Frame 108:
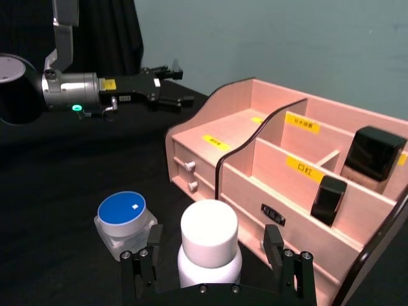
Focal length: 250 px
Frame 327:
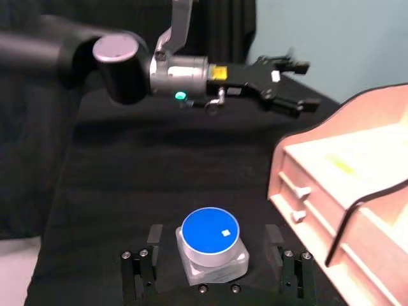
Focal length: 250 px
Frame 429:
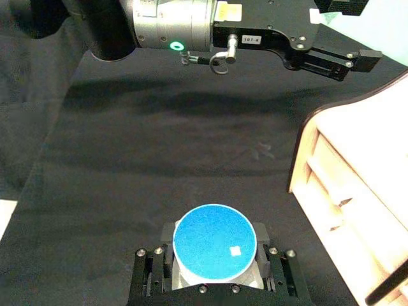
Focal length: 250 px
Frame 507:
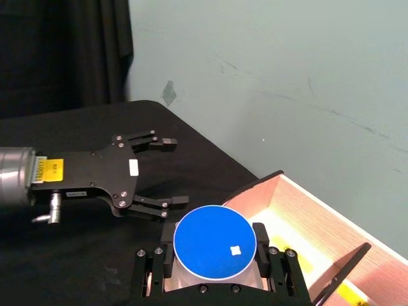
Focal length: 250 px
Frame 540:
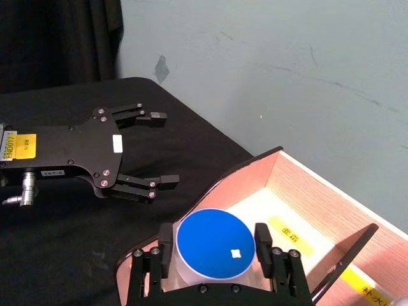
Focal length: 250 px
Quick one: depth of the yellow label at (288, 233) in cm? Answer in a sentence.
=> The yellow label at (288, 233) lies at roughly 24.8 cm from the camera.
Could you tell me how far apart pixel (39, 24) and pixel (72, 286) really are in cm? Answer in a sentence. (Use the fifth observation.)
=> The distance of pixel (39, 24) from pixel (72, 286) is about 73.0 cm.
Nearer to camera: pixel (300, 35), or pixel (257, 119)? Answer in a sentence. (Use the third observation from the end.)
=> Comparing how far pixel (300, 35) and pixel (257, 119) are from the camera, the nearer is pixel (300, 35).
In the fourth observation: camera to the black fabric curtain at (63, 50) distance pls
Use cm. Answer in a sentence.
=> The black fabric curtain at (63, 50) has a depth from the camera of 75.9 cm.
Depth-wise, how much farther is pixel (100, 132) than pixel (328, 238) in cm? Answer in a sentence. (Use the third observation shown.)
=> The extra depth of pixel (100, 132) over pixel (328, 238) is 14.3 cm.
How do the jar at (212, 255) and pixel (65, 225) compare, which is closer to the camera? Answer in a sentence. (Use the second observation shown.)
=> Comparing the jar at (212, 255) with pixel (65, 225), the nearer to the camera is the jar at (212, 255).
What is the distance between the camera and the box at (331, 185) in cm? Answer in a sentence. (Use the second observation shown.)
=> The box at (331, 185) sits 23.7 cm from the camera.
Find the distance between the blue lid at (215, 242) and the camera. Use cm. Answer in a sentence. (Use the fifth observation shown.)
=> The picture puts the blue lid at (215, 242) at a depth of 14.4 cm.
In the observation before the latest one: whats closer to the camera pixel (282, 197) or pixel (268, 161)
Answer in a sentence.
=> Checking pixel (282, 197) against pixel (268, 161), the one with less depth is pixel (282, 197).
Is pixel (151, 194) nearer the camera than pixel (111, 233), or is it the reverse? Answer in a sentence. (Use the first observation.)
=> Measured from the camera, the closer of pixel (151, 194) and pixel (111, 233) is pixel (111, 233).
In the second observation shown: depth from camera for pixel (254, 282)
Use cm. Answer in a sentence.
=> Pixel (254, 282) appears at a camera distance of 24.7 cm.
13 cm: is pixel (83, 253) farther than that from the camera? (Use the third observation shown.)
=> yes
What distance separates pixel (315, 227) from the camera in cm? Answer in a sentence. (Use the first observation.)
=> The range from the camera to pixel (315, 227) is 21.8 cm.
